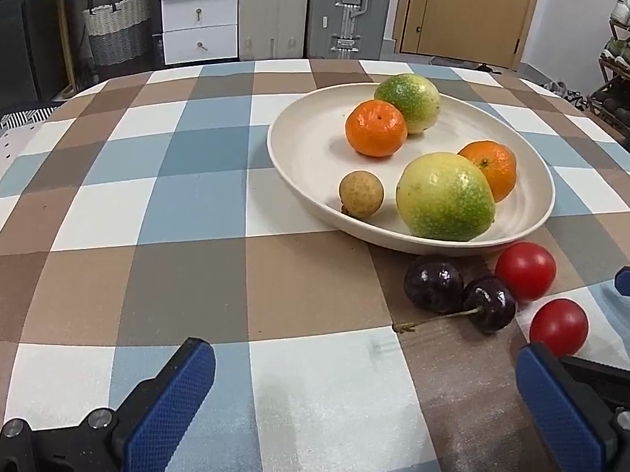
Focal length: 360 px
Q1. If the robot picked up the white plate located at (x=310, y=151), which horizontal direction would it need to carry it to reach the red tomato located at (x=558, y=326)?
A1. right

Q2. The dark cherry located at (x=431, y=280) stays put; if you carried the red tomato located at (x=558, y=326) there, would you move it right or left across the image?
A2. left

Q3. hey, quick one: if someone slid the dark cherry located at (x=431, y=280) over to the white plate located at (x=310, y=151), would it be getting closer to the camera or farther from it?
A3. farther

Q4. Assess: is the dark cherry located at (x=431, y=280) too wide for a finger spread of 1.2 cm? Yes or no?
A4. yes

